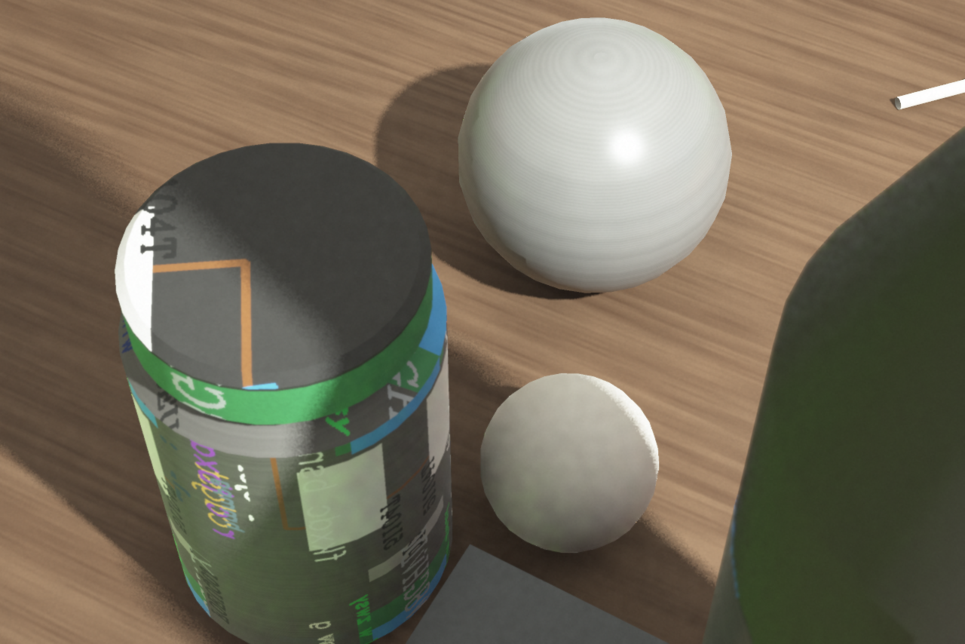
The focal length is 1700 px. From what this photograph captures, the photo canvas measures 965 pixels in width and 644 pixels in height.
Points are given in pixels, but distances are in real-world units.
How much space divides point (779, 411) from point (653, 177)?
8.00 inches

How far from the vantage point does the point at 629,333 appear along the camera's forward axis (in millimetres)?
425

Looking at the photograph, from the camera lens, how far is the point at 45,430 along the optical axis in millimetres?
407

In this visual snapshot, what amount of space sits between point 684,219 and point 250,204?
4.82 inches

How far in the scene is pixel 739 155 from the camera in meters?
0.460

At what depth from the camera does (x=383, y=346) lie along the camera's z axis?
0.964 feet

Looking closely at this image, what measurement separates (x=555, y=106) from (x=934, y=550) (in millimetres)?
231

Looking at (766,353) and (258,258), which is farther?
(766,353)

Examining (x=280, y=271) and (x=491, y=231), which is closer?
(x=280, y=271)

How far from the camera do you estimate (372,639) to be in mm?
367

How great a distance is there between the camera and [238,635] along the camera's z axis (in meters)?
0.367

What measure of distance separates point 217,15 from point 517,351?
147mm

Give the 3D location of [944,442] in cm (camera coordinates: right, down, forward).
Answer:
(4.5, 1.2, 16.4)

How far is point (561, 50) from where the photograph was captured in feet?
1.286

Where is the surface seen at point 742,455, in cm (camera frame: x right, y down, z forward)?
(6.2, 3.2, 40.3)

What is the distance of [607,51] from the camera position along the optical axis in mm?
390

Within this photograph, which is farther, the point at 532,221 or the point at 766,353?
the point at 766,353
